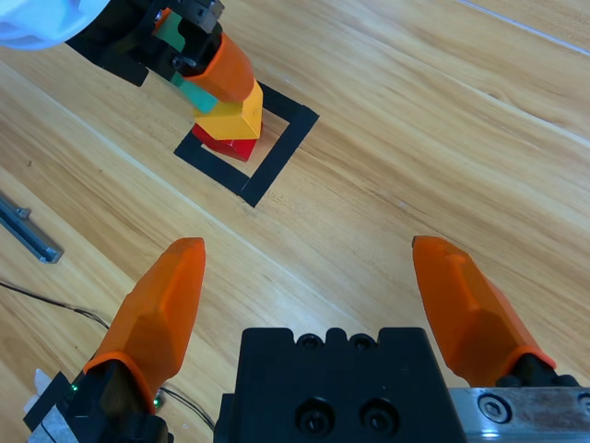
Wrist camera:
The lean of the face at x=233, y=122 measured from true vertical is 3 deg.
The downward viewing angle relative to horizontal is 74 deg.
